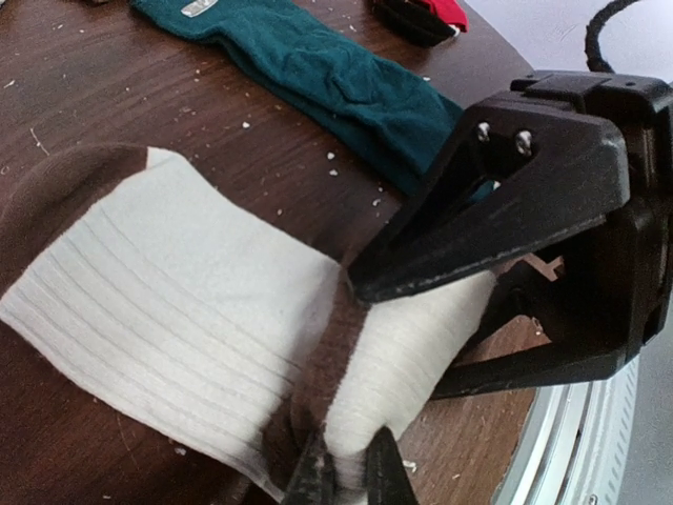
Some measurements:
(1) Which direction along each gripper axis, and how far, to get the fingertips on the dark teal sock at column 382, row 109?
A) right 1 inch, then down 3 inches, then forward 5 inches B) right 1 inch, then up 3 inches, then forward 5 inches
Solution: B
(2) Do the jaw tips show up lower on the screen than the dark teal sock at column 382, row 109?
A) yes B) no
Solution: A
